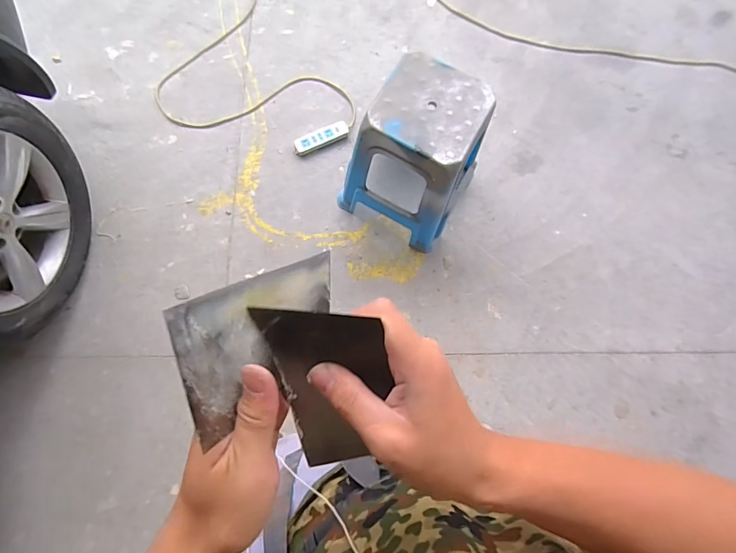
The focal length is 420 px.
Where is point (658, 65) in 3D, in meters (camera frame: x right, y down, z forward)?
(1.107, -0.804, 1.601)

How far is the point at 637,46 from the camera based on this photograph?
1691mm

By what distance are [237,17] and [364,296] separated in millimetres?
1193

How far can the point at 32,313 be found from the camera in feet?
3.81

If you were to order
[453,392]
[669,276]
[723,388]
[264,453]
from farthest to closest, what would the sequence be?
[669,276]
[723,388]
[453,392]
[264,453]

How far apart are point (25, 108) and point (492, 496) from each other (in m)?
1.37

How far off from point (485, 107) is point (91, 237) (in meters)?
1.27

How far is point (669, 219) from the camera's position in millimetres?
1557

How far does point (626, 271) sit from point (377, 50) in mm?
1236

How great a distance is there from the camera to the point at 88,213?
135.4 cm

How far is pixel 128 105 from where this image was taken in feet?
4.94

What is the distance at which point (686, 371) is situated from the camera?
1385mm

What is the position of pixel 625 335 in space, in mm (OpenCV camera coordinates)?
(869, 198, 1417)

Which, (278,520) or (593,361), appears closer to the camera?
(278,520)

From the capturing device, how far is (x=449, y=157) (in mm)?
1051

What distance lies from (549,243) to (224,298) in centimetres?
140.0

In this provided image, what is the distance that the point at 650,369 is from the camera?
139.3 centimetres

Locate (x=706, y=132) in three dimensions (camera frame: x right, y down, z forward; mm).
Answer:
(1260, -535, 1566)

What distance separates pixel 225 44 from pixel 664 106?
5.464 ft

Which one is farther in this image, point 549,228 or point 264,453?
point 549,228

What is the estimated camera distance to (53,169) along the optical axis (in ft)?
3.98

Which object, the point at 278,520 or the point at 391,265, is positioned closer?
the point at 278,520

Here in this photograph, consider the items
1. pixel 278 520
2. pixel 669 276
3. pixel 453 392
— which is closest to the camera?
pixel 453 392
